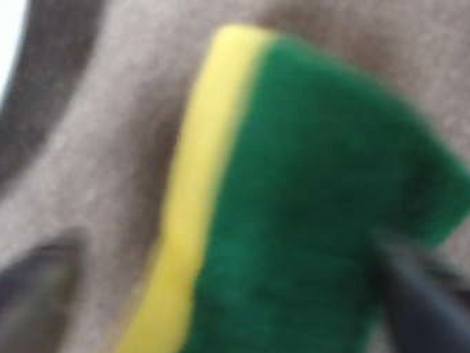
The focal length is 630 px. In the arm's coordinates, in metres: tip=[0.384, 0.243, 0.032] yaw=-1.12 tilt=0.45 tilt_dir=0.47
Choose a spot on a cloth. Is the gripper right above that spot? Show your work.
Cloth: at (296, 275)
Where the gripper would land: (230, 241)
Error right in the picture ≈ 0.014 m
Error up in the picture ≈ -0.007 m
Picture right, in the arm's axes = (cos(yaw), sin(yaw)) = (cos(-1.12), sin(-1.12)) = (0.436, -0.900)
Picture up, in the arm's axes = (-sin(yaw), cos(yaw)) = (0.900, 0.436)
Move = error right * picture right + error up * picture up = 0.014 * (0.436, -0.900) + (-0.007) * (0.900, 0.436) = (0.000, -0.016) m
New position = tip + move = (0.384, 0.243) + (0.000, -0.016) = (0.384, 0.227) m
Distance to move = sqrt(0.000^2 + (-0.016)^2) = 0.016 m
Lined up (within 0.02 m)? 0.016 < 0.02, so yes
